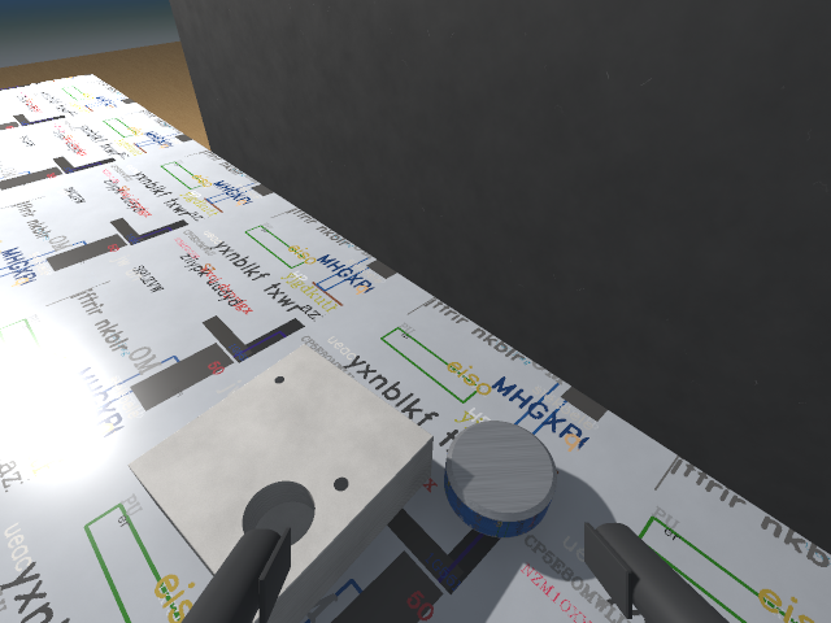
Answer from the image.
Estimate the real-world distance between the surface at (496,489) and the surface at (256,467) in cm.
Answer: about 17.3cm
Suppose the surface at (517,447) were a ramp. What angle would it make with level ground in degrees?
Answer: about 0°
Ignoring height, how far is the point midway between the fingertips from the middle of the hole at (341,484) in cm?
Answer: about 12.3cm
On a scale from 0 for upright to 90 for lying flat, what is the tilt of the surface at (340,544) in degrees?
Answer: about 1°
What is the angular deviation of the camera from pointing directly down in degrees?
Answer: about 49°
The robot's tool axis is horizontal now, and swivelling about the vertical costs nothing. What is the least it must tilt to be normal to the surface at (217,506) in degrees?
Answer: about 90°
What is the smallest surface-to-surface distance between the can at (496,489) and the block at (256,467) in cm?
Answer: about 1.1cm
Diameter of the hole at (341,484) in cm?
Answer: about 1.0cm
